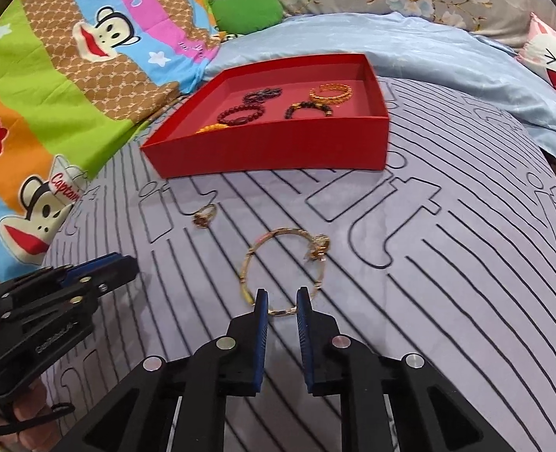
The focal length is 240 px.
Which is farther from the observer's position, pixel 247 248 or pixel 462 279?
pixel 247 248

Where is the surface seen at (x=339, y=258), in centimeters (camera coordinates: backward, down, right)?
(-14.9, 2.0, 3.9)

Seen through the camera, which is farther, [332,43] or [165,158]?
[332,43]

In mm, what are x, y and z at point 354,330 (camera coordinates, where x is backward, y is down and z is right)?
(-120, 58, 43)

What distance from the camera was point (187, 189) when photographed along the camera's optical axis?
0.23 meters

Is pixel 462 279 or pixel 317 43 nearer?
pixel 462 279

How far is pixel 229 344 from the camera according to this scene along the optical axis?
0.242 ft

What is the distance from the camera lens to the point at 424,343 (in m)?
0.10

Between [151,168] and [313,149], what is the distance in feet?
0.73

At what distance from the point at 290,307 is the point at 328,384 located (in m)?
0.08

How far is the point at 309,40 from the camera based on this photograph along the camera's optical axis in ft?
1.47

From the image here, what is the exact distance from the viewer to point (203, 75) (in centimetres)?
48.8

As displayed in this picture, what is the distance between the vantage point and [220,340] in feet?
0.25

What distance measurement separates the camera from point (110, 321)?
15.7 cm

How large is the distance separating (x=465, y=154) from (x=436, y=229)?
0.11m

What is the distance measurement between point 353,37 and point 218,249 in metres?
0.60

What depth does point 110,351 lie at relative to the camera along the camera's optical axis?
0.14m
